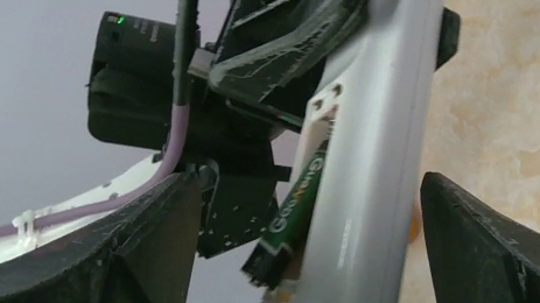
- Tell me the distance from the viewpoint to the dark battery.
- 126 millimetres
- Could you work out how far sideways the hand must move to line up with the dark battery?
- Left: 5 millimetres
